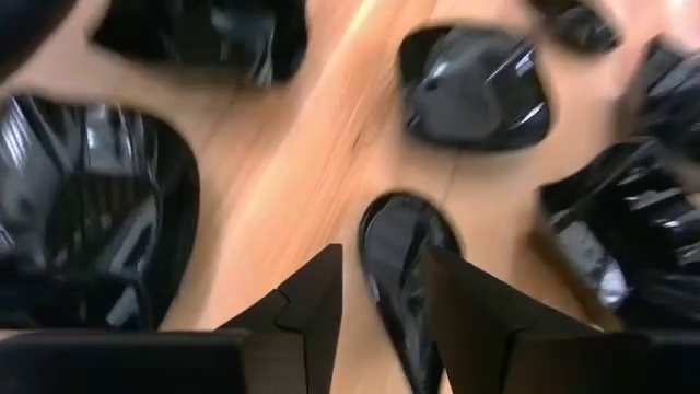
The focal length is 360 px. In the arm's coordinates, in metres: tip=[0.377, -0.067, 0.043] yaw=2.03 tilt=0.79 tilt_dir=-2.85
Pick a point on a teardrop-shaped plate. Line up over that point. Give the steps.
Teardrop-shaped plate: at (400, 236)
Spot straight below the gripper: (355, 292)
Offset right in the image ≈ 0.017 m
Offset up in the image ≈ 0.022 m
Image right, in the arm's axes = (cos(yaw), sin(yaw)) = (cos(2.03), sin(2.03)) = (-0.443, 0.896)
Image up, in the arm's axes = (-sin(yaw), cos(yaw)) = (-0.896, -0.443)
Move = offset right × image right + offset up × image up = 0.017 × (-0.443, 0.896) + 0.022 × (-0.896, -0.443) = (-0.027, 0.005) m
Target = tip + move = (0.377, -0.067) + (-0.027, 0.005) = (0.350, -0.062) m
Distance to move = √((-0.027)² + 0.005²) = 0.027 m
Lined up to begin with (within 0.02 m)? 0.027 ≥ 0.02, so no
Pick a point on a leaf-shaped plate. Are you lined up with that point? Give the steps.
Leaf-shaped plate: at (476, 89)
Spot straight below the gripper: (355, 292)
Offset right in the image ≈ 0.061 m
Offset up in the image ≈ 0.103 m
Image right, in the arm's axes = (cos(yaw), sin(yaw)) = (cos(2.03), sin(2.03)) = (-0.443, 0.896)
Image up, in the arm's axes = (-sin(yaw), cos(yaw)) = (-0.896, -0.443)
Move = offset right × image right + offset up × image up = 0.061 × (-0.443, 0.896) + 0.103 × (-0.896, -0.443) = (-0.119, 0.009) m
Target = tip + move = (0.377, -0.067) + (-0.119, 0.009) = (0.258, -0.058) m
Distance to move = √((-0.119)² + 0.009²) = 0.119 m
Lined up (within 0.02 m)? 0.119 ≥ 0.02, so no
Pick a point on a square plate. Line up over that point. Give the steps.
Square plate: at (88, 208)
Spot straight below the gripper: (355, 292)
Offset right in the image ≈ -0.100 m
Offset up in the image ≈ 0.021 m
Image right, in the arm's axes = (cos(yaw), sin(yaw)) = (cos(2.03), sin(2.03)) = (-0.443, 0.896)
Image up, in the arm's axes = (-sin(yaw), cos(yaw)) = (-0.896, -0.443)
Move = offset right × image right + offset up × image up = -0.100 × (-0.443, 0.896) + 0.021 × (-0.896, -0.443) = (0.025, -0.099) m
Target = tip + move = (0.377, -0.067) + (0.025, -0.099) = (0.402, -0.166) m
Distance to move = √(0.025² + (-0.099)²) = 0.102 m
Lined up to begin with (within 0.02 m)? 0.102 ≥ 0.02, so no
